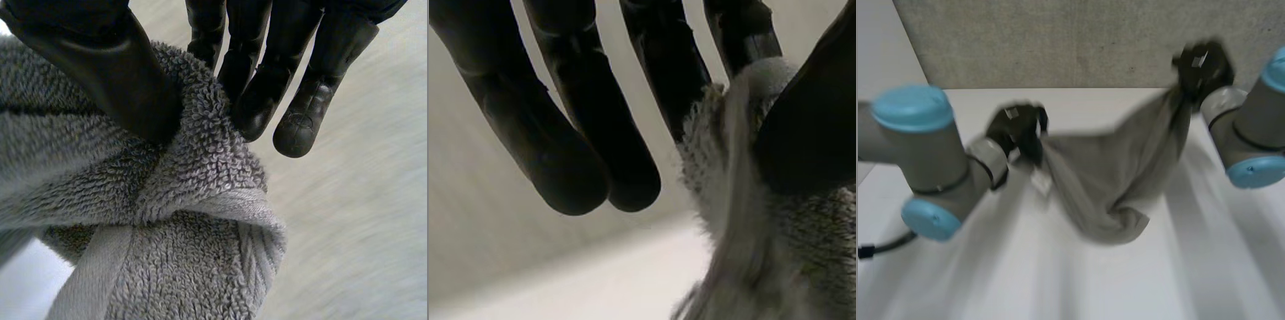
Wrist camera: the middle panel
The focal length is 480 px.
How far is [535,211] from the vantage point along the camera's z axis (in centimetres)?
62.1

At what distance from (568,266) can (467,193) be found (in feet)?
0.476

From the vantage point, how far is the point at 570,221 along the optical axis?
2.091 feet

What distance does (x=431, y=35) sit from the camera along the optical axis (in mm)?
573

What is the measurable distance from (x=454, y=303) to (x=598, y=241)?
0.186m

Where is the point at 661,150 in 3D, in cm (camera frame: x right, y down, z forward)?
(2.8, -1.3, 67.7)

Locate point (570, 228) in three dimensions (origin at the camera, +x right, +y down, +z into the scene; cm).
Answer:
(-9.2, 9.0, 63.7)

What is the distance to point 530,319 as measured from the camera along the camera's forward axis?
47.8 centimetres

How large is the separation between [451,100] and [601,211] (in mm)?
217

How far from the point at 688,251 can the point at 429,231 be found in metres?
0.296

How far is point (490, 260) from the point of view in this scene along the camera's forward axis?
60.5 cm

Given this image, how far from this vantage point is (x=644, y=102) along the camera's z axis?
66.4 centimetres

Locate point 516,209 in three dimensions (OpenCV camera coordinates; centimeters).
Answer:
(-15.2, 6.1, 61.3)

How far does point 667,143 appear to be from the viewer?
67.9cm

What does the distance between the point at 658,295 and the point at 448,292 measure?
0.281 meters

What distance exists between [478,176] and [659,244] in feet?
0.745

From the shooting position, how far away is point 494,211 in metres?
0.604

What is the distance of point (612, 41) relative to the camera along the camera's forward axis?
0.645 m
